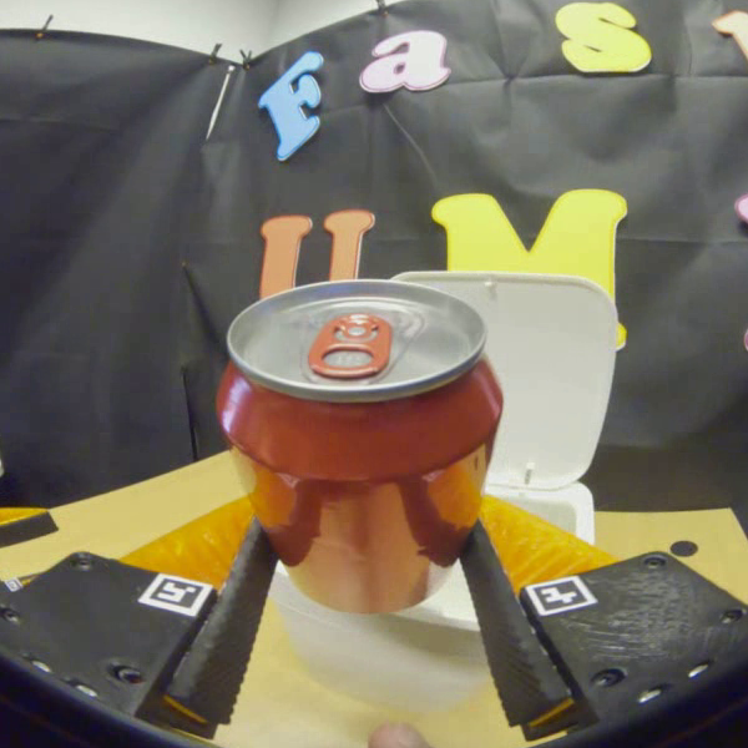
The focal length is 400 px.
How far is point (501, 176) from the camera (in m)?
0.660
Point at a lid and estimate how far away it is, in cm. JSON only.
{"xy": [338, 342], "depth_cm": 8.2}
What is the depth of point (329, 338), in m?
0.083
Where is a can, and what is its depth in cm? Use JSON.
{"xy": [360, 394], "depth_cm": 6.8}
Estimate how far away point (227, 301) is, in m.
1.022
